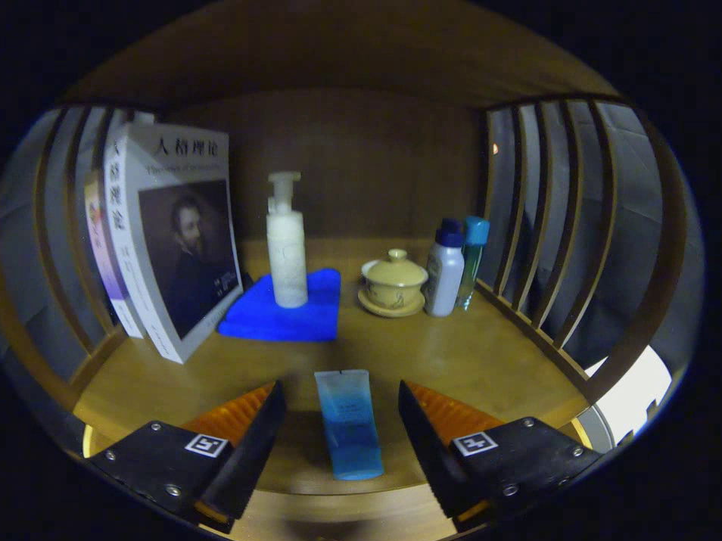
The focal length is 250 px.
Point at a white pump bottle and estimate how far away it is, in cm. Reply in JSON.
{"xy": [286, 244], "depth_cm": 26.7}
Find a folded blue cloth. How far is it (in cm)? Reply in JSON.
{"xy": [290, 325], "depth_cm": 26.0}
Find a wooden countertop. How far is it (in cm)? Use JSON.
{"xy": [454, 356], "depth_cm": 23.1}
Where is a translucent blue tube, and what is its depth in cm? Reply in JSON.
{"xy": [346, 423], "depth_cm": 13.8}
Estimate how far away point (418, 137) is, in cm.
30.3
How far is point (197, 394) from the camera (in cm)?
17.3
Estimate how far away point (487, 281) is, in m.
0.360
